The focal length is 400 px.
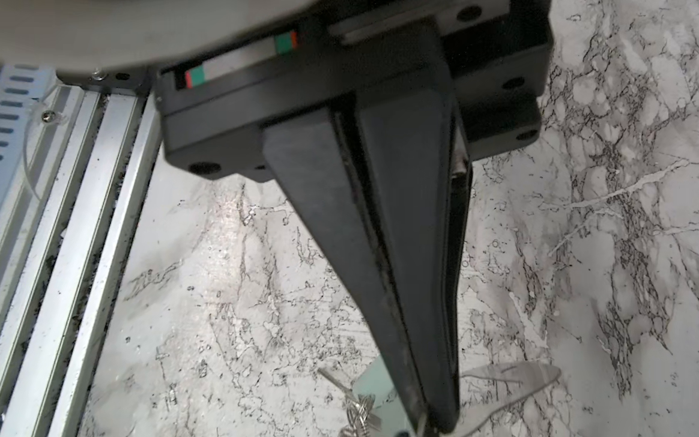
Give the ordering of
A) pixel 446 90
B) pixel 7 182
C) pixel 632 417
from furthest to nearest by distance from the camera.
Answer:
pixel 7 182, pixel 632 417, pixel 446 90

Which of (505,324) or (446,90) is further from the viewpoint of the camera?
(505,324)

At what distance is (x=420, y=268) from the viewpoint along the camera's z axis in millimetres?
91

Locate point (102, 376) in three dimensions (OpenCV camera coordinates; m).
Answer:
(-0.165, 0.102, 0.311)

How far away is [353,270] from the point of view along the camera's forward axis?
0.095 m

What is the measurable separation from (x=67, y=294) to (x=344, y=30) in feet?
1.051

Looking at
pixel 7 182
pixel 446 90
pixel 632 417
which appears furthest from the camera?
pixel 7 182

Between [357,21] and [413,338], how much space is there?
70 millimetres

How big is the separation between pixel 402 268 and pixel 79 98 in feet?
1.238

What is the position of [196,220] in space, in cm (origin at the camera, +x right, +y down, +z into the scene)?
(-11.5, 0.1, 34.1)

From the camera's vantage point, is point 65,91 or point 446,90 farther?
point 65,91

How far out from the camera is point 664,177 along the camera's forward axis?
0.325 meters

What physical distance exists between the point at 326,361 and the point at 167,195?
176 mm

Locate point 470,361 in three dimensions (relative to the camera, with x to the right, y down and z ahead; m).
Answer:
(0.093, 0.101, 0.293)

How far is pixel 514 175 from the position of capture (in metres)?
0.336

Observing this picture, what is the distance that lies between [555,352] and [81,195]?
38.3 centimetres

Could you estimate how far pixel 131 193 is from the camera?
0.352m

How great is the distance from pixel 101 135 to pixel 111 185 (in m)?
0.043

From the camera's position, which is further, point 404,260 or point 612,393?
point 612,393

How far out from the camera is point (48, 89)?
1.249 ft

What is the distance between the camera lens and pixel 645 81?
1.167ft

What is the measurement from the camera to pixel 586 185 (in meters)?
0.328

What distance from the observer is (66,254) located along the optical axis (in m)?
0.339
